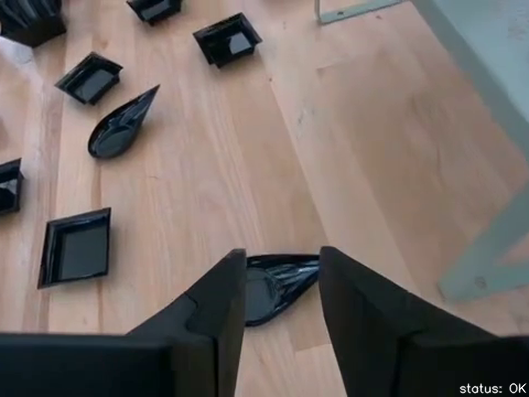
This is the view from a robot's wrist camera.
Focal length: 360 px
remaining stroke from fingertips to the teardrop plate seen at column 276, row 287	118mm
